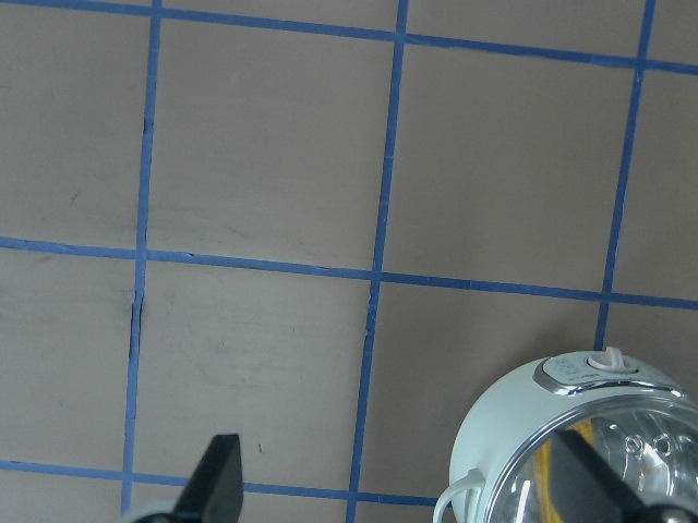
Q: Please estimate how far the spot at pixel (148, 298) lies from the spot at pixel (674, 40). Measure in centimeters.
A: 59.2 cm.
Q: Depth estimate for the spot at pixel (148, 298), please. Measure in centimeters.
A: 51.9 cm.
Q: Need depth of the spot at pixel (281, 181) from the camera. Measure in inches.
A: 20.1 in.
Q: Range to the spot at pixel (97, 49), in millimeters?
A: 494 mm.
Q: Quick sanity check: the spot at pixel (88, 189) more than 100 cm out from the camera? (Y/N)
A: N.
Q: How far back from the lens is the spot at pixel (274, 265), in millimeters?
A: 517 mm.
